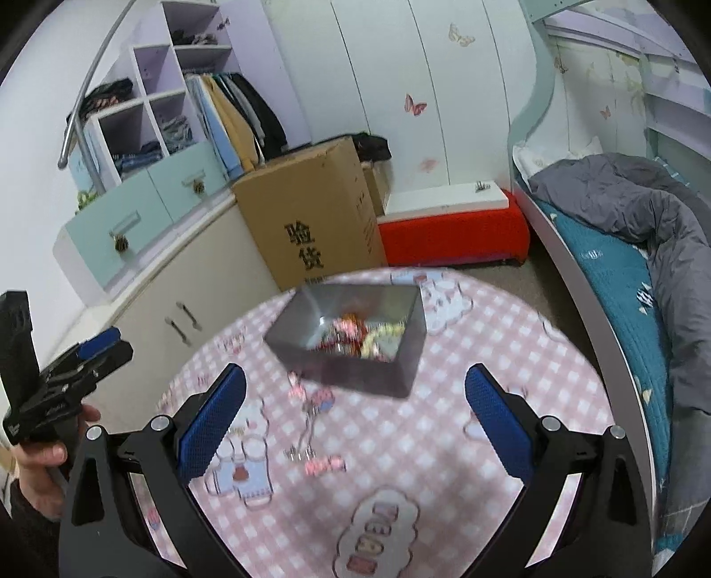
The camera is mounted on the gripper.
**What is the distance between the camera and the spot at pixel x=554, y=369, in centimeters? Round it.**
Somewhere near 21cm.

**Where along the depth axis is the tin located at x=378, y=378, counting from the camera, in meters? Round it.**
0.23m, roughly.

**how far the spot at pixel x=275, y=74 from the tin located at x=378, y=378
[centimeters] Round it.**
159cm

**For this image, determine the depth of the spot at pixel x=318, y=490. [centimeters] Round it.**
The camera is 19cm from the spot at pixel x=318, y=490.

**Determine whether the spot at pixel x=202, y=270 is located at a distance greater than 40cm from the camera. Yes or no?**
Yes

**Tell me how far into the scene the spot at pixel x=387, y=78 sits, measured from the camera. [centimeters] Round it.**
Approximately 112cm.

